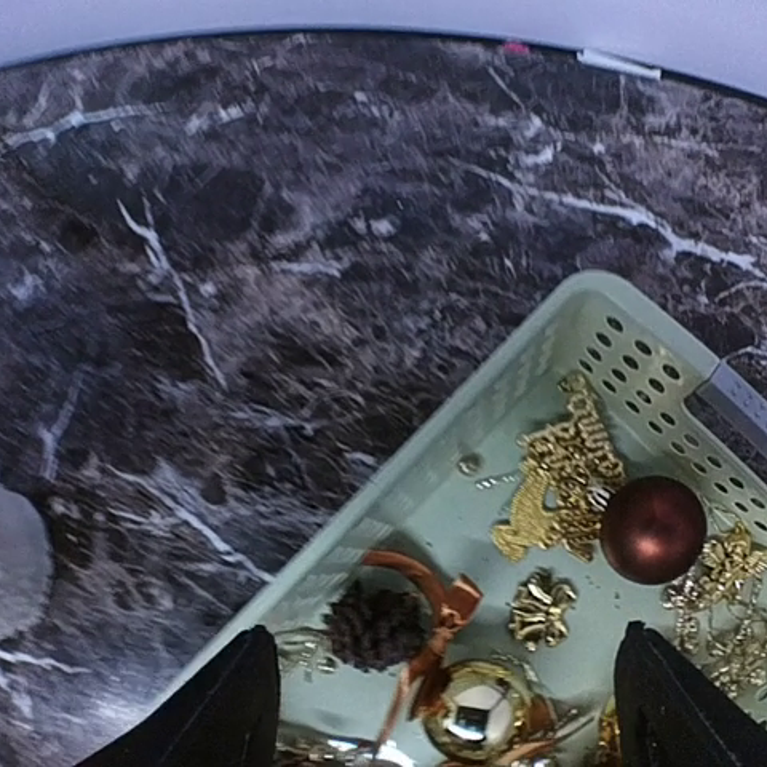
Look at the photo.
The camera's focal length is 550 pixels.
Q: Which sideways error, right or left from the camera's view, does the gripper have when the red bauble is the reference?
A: left
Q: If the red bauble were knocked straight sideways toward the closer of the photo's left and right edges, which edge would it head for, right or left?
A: right
